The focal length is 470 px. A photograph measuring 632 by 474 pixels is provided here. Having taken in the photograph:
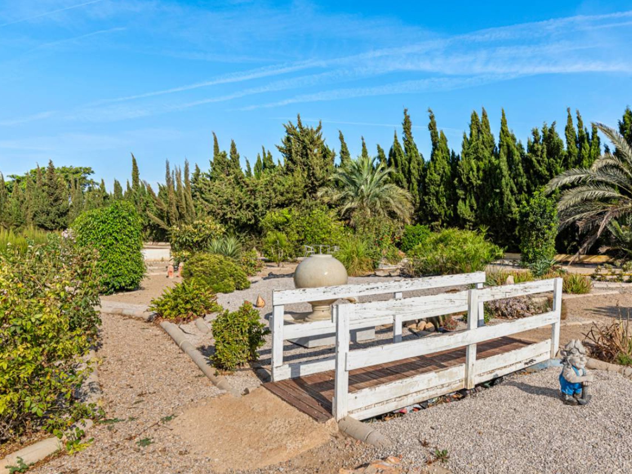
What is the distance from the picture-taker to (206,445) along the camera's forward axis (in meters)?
3.72

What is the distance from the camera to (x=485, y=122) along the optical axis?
2417cm

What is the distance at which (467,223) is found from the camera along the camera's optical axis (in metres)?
21.1

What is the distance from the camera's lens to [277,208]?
22.2 meters

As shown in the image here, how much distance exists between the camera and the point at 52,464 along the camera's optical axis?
11.6 ft

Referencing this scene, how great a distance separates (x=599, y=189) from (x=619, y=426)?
13889mm

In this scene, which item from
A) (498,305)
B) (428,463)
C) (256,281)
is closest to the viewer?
(428,463)

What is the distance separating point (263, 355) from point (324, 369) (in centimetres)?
140

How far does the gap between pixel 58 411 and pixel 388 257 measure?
12.5 metres

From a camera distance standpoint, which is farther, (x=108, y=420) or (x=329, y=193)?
(x=329, y=193)

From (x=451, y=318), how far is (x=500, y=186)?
12.9 m

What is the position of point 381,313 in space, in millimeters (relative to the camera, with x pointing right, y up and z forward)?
(580, -682, 4163)

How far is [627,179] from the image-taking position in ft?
50.5

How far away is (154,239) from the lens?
110 feet

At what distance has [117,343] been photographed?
7.14 m

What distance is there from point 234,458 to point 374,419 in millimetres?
1264

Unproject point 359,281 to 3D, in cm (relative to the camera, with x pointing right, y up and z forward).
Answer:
(113, -115, 1216)

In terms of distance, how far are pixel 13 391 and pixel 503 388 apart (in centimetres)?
426

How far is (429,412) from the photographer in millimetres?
3983

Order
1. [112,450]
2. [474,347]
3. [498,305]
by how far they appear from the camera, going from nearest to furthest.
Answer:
[112,450], [474,347], [498,305]

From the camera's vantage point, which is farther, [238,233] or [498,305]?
[238,233]

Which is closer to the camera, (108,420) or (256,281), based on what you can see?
(108,420)

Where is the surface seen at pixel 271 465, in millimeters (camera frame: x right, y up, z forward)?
(-308, -1603, 3320)
